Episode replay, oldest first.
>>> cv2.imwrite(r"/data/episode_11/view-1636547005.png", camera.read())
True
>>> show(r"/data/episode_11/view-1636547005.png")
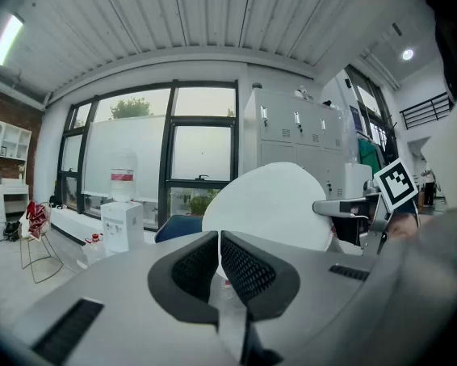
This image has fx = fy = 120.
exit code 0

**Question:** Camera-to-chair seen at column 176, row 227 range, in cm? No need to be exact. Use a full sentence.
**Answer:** In camera coordinates, the chair seen at column 176, row 227 has a depth of 92 cm.

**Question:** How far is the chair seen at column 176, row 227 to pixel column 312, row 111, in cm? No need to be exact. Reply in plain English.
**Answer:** Straight-line distance, the chair seen at column 176, row 227 to pixel column 312, row 111: 155 cm.

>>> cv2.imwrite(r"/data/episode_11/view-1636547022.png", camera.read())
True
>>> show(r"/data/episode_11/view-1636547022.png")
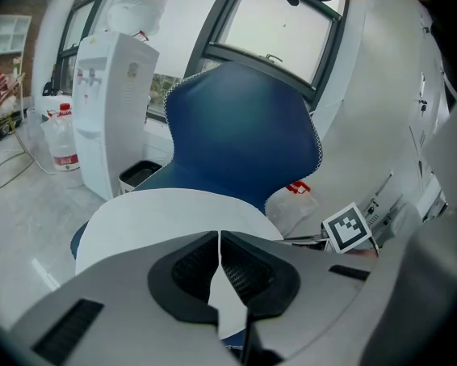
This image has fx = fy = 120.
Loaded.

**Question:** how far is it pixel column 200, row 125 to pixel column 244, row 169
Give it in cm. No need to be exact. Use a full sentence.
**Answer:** Measured point to point, pixel column 200, row 125 and pixel column 244, row 169 are 19 cm apart.

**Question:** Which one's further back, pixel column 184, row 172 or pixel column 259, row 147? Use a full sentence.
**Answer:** When pixel column 184, row 172 and pixel column 259, row 147 are compared by camera distance, the farther is pixel column 184, row 172.

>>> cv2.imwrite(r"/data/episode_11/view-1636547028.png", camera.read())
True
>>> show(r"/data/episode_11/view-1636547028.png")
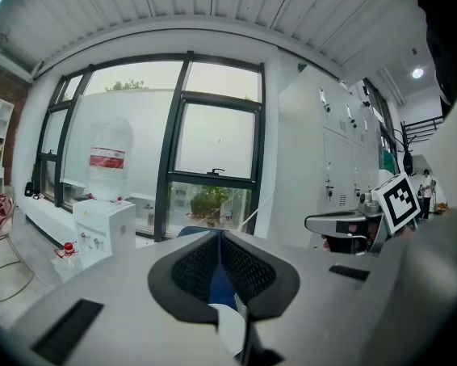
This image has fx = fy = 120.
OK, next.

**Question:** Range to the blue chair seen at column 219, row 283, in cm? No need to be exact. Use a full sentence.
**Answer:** The depth of the blue chair seen at column 219, row 283 is 55 cm.

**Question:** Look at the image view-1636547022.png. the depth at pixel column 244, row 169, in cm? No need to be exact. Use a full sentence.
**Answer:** The z-distance from the camera to pixel column 244, row 169 is 37 cm.

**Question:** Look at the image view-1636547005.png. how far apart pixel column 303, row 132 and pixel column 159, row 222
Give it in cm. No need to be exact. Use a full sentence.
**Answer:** From pixel column 303, row 132 to pixel column 159, row 222 it is 188 cm.

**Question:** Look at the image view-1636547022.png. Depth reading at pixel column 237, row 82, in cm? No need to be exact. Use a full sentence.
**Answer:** Along the camera's viewing axis, pixel column 237, row 82 is 29 cm out.

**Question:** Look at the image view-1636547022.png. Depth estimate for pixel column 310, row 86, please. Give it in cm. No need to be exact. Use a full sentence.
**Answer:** Relative to the camera, pixel column 310, row 86 sits at a depth of 68 cm.

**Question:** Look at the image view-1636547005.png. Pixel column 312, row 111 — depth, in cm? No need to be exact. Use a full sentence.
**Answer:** The distance between the lens and pixel column 312, row 111 is 90 cm.

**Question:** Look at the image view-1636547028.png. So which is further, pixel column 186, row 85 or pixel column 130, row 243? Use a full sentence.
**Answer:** Checking pixel column 186, row 85 against pixel column 130, row 243, the farther from the camera turns out to be pixel column 186, row 85.

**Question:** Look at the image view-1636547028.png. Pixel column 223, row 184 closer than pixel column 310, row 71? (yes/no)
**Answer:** no

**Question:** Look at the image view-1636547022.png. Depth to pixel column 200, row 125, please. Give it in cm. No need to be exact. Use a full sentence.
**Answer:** The range from the camera to pixel column 200, row 125 is 33 cm.

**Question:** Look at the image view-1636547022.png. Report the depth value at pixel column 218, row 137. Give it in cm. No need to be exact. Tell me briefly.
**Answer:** The camera depth at pixel column 218, row 137 is 34 cm.

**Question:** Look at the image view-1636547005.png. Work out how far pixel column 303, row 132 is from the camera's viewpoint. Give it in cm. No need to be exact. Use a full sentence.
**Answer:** The camera is separated from pixel column 303, row 132 by 88 cm.

